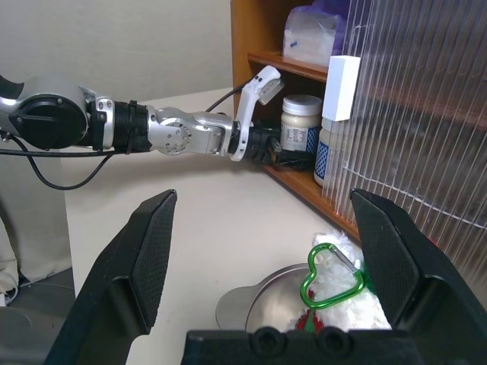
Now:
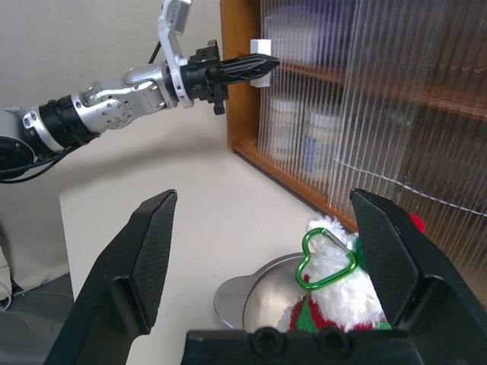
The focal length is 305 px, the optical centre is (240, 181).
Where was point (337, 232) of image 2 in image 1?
[344, 248]
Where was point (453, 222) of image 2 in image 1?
[466, 237]
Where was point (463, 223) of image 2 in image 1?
[477, 239]
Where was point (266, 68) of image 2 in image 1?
moved
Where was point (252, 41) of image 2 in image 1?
moved
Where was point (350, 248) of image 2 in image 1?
[358, 267]
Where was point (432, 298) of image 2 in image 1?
on the gripper
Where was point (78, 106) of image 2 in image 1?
moved
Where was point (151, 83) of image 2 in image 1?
moved
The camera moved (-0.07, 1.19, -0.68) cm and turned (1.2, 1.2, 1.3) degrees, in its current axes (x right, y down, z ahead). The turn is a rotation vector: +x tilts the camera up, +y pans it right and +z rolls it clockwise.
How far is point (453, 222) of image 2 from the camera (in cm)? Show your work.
Same point in image 1: (466, 237)
Lens distortion: small
Corrected for the turn = (466, 237) rotated by (-1.2, -1.2, -1.3) degrees = (458, 238)
Disparity in y = 238 − 222 = 16 px
Pixels from centre = 238 − 181 = 57 px
Depth = (focal length × move down − pixels from centre × move ahead) ÷ disparity = (305 × 1.19 − 57 × (-0.68)) ÷ 16 = (362.95 − (-38.76)) ÷ 16 = 401.71 ÷ 16 = 25.1 cm
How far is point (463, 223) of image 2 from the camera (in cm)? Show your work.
Same point in image 1: (477, 239)
Lens distortion: small
Corrected for the turn = (477, 239) rotated by (-1.2, -1.2, -1.3) degrees = (469, 239)
Disparity in y = 239 − 223 = 16 px
Pixels from centre = 239 − 181 = 58 px
Depth = (focal length × move down − pixels from centre × move ahead) ÷ disparity = (305 × 1.19 − 58 × (-0.68)) ÷ 16 = (362.95 − (-39.44)) ÷ 16 = 402.39 ÷ 16 = 25.1 cm
